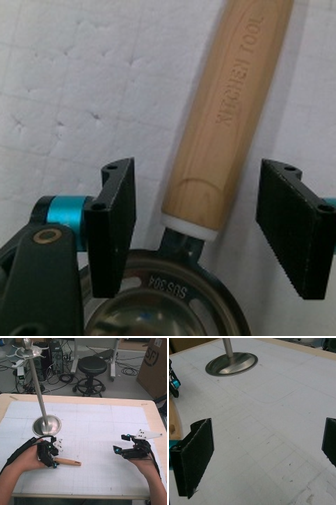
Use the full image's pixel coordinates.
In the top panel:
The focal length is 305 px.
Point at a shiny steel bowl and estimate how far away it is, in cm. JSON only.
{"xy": [158, 315], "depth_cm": 10.6}
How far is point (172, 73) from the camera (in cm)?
11.8
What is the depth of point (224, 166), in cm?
9.8
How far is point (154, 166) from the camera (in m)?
0.117
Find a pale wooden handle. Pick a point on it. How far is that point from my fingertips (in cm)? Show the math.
Where the fingertips would meet: at (194, 188), depth ≈ 11.4 cm
Pale wooden handle: at (228, 111), depth ≈ 9.8 cm
Ahead = object depth − fingertip depth = 9.8 − 11.4 = -1.6 cm
Right of the fingertips ≈ 1.0 cm
Down from the fingertips ≈ -2.6 cm
Straight-line distance = √(ahead² + right² + down²) = √((-1.6)² + 1.0² + (-2.6)²) = 3.2 cm
